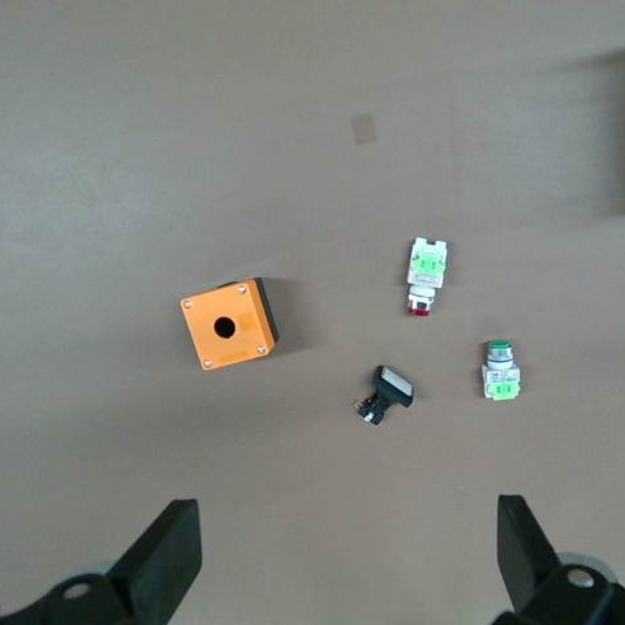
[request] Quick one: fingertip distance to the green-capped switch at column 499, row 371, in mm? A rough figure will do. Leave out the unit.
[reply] 421
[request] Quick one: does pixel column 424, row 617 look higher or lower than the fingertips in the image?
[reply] lower
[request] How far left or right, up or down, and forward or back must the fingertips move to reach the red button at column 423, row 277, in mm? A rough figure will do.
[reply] right 52, up 72 and forward 383
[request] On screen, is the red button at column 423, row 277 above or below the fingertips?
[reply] above
